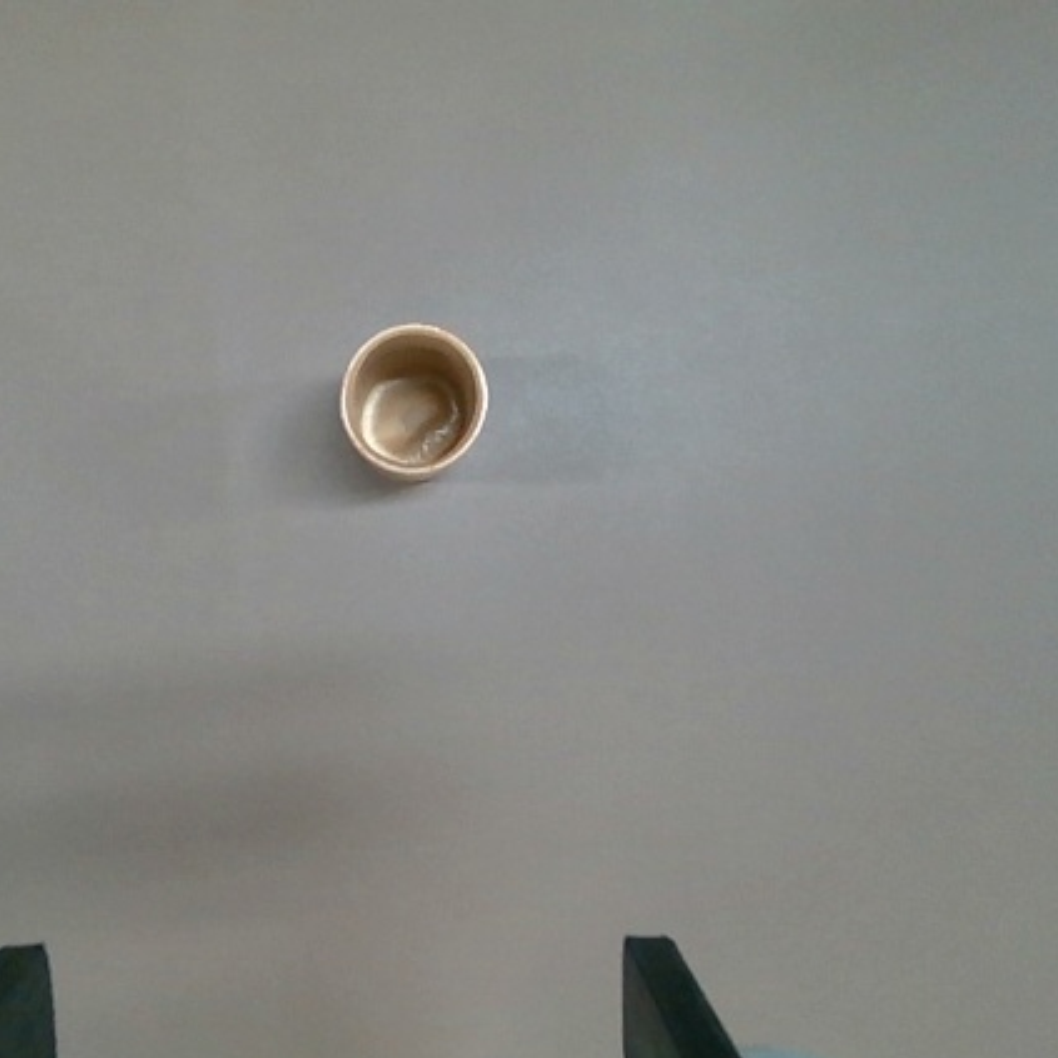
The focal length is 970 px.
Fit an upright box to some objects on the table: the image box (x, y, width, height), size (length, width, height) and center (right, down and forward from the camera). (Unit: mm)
- small brown cup: [340, 325, 148, 158], [83, 82, 104], [-72, -75, 599] mm

